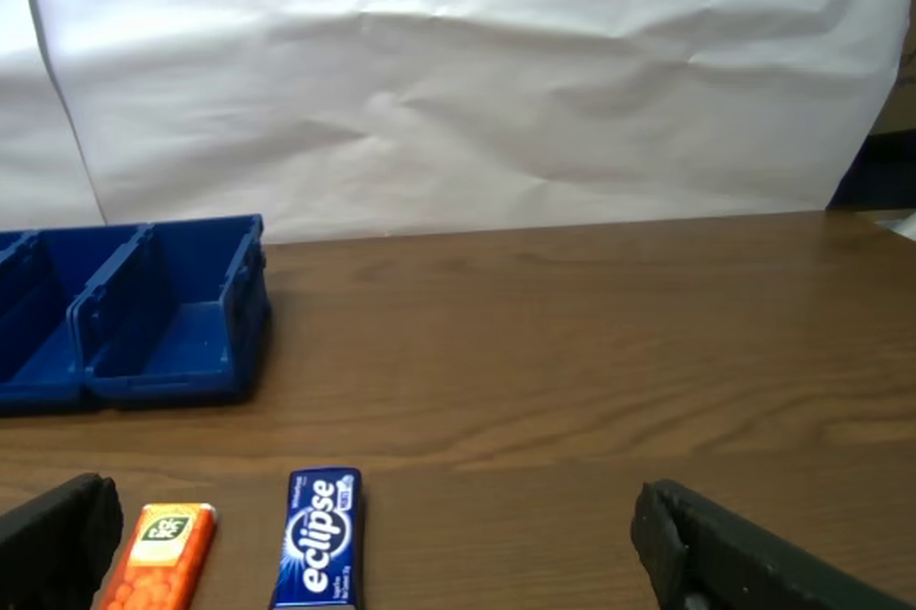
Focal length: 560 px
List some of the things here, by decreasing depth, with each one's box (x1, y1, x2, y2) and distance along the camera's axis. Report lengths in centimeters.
- blue plastic bin: [73, 215, 270, 400]; 48.4 cm
- blue eclipse mint pack: [271, 466, 363, 610]; 26.1 cm
- orange tic tac box: [100, 503, 215, 610]; 25.8 cm

